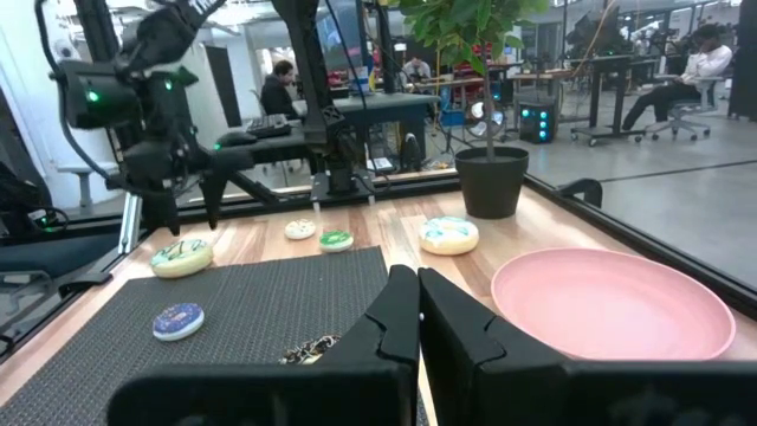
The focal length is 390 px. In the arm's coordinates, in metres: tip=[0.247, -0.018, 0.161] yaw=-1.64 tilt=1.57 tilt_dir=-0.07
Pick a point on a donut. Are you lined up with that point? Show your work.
Donut: at (447, 236)
Going straight down, the gripper lands: below the picture
Error right in the picture: about 0.070 m
Error up in the picture: about 0.372 m
Picture right, in the arm's axes = (cos(yaw), sin(yaw)) = (cos(-1.64), sin(-1.64)) = (-0.069, -0.998)
Picture up, in the arm's axes = (-sin(yaw), cos(yaw)) = (0.998, -0.069)
Move = error right * picture right + error up * picture up = 0.070 * (-0.069, -0.998) + 0.372 * (0.998, -0.069) = (0.366, -0.096) m
Target = tip + move = (0.247, -0.018) + (0.366, -0.096) = (0.613, -0.114) m
Distance to move = sqrt(0.366^2 + (-0.096)^2) = 0.378 m
Lined up (within 0.02 m)? 0.378 >= 0.02, so no
